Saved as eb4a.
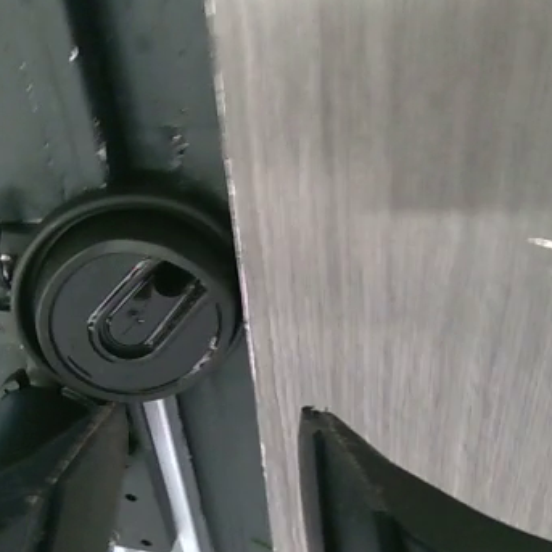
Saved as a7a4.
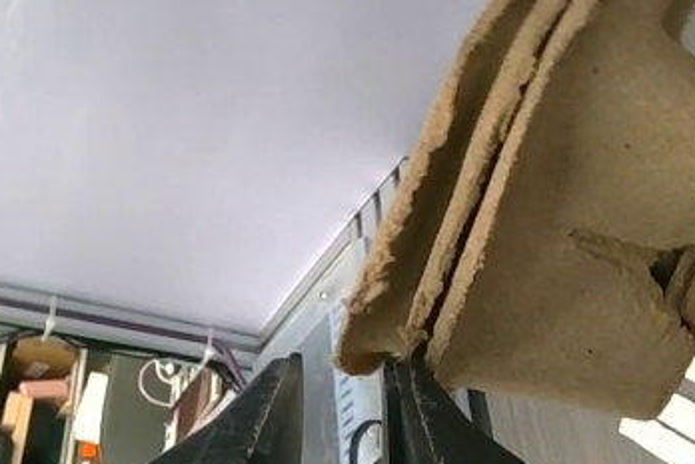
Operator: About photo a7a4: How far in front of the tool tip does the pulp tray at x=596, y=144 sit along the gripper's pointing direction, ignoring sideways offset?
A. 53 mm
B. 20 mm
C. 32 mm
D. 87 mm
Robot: C.
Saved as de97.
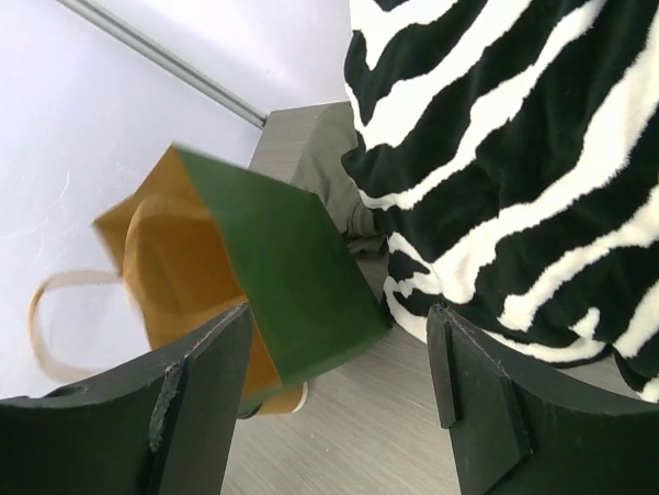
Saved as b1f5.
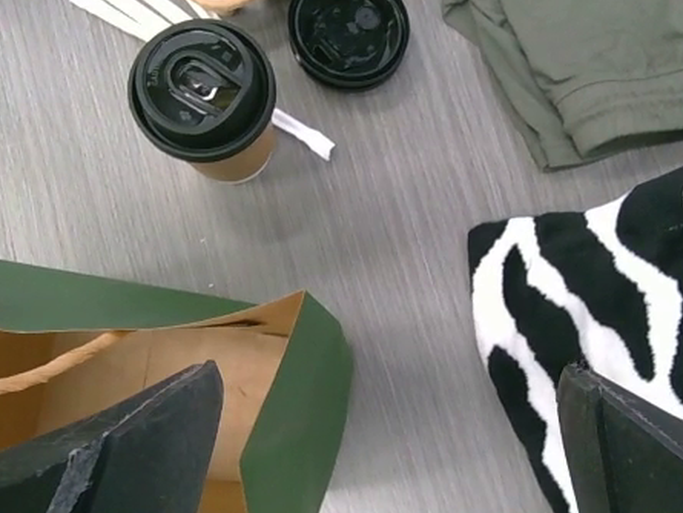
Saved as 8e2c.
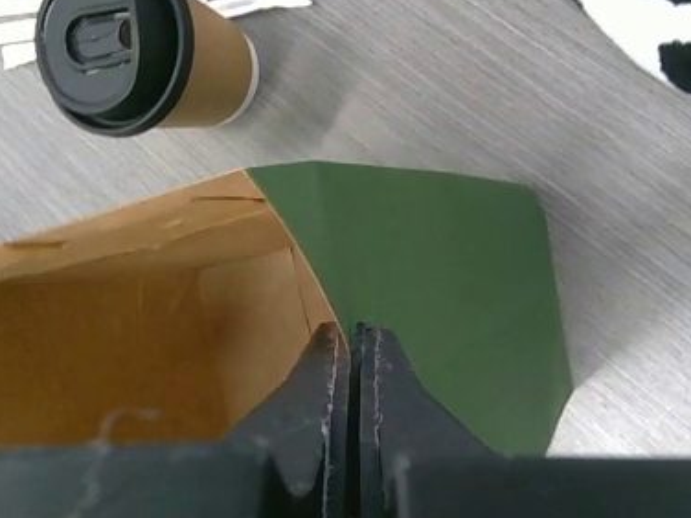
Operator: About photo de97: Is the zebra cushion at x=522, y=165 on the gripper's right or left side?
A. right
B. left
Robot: A.
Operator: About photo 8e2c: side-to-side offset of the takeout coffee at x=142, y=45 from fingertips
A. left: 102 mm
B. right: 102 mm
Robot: A.
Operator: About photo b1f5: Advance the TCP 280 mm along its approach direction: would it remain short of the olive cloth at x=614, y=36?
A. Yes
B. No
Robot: A.
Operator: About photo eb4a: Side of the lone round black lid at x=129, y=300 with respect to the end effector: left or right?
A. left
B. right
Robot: A.
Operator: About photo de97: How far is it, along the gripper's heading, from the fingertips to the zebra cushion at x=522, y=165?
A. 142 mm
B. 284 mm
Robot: A.
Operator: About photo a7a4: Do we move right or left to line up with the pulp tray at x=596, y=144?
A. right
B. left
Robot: A.
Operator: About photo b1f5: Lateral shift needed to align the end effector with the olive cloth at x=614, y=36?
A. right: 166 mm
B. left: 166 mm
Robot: A.
